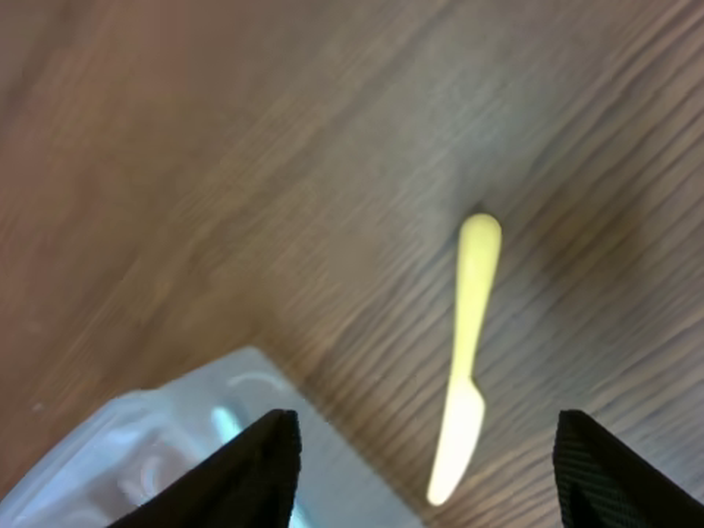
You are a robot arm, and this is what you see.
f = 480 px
| approach-axis distance from fingertips to the yellow plastic utensil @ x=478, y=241 | 6.7 in |
| the yellow plastic utensil offset from gripper (L/R) | 1.3 in right |
